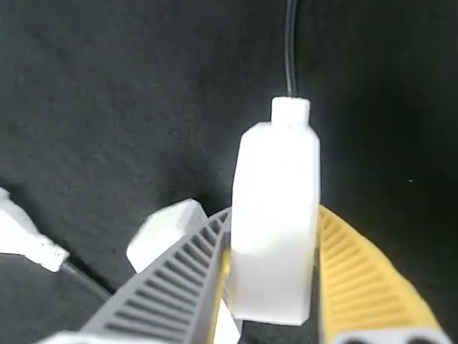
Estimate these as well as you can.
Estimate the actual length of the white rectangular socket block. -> 2.3 in
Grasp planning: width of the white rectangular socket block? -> 0.9 in
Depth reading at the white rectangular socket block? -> 3.9 in
